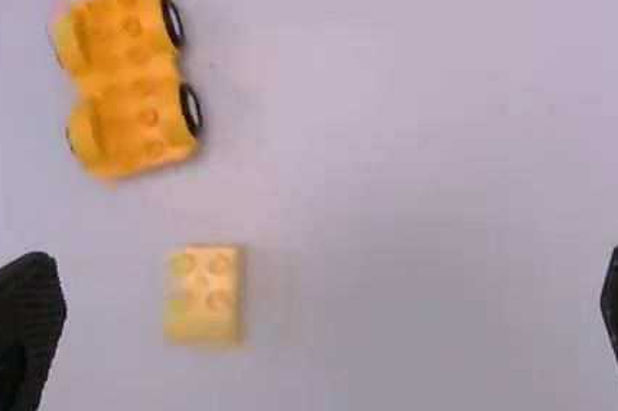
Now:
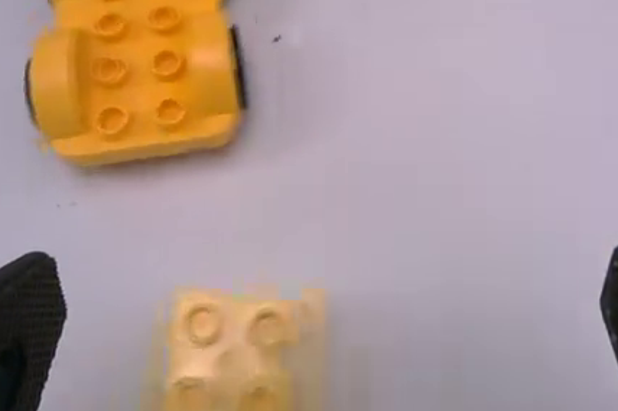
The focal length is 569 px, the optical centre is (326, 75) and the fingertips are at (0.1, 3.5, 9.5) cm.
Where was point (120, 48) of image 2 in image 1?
[118, 107]
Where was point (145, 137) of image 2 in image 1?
[141, 163]
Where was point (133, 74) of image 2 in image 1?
[128, 124]
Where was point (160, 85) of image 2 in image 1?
[145, 130]
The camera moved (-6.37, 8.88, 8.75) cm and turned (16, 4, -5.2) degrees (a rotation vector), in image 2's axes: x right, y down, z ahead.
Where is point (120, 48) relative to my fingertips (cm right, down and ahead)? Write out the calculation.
Same point in image 1: (118, 107)
Lens distortion: small
Without the rotation = (118, 107) rotated by (-16, -4, 5.2) degrees = (49, 254)
Parallax in y = 254 - 48 = 206 px
Pixels from centre = 254 - 75 = 179 px
Depth = (focal length * move down - pixels from centre * move ahead) / parallax = (569 * 8.88 - 179 * 8.75) / 206 = (5052.72 - 1566.25) / 206 = 3486.47 / 206 = 16.9 cm
Right of the camera = (x - centre x) * depth / focal length = (120 - 326) * 16.9 / 569 = -6.1 cm
Down from the camera = (y - centre y) * depth / focal length = (48 - 75) * 16.9 / 569 = -0.8 cm
From the fingertips = (right, down, depth) - fingertips = (-6.1, -0.8, 16.9) - (0.1, 3.5, 9.5) = (-6.2, -4.3, 7.4) cm
Between the fingers? no
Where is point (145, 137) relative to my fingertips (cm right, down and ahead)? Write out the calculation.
Same point in image 1: (141, 163)
Lens distortion: small
Without the rotation = (141, 163) rotated by (-16, -4, 5.2) degrees = (62, 321)
Parallax in y = 321 - 137 = 184 px
Pixels from centre = 321 - 75 = 246 px
Depth = (focal length * move down - pixels from centre * move ahead) / parallax = (569 * 8.88 - 246 * 8.75) / 184 = (5052.72 - 2152.5) / 184 = 2900.22 / 184 = 15.8 cm
Right of the camera = (x - centre x) * depth / focal length = (145 - 326) * 15.8 / 569 = -5.0 cm
Down from the camera = (y - centre y) * depth / focal length = (137 - 75) * 15.8 / 569 = 1.7 cm
From the fingertips = (right, down, depth) - fingertips = (-5.0, 1.7, 15.8) - (0.1, 3.5, 9.5) = (-5.1, -1.8, 6.3) cm
Between the fingers? no
